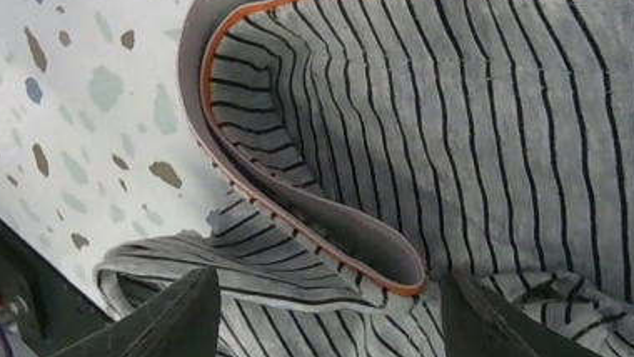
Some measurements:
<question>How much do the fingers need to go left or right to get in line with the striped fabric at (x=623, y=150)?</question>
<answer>right: 0.058 m</answer>
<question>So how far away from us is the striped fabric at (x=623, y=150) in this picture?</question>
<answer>0.127 m</answer>
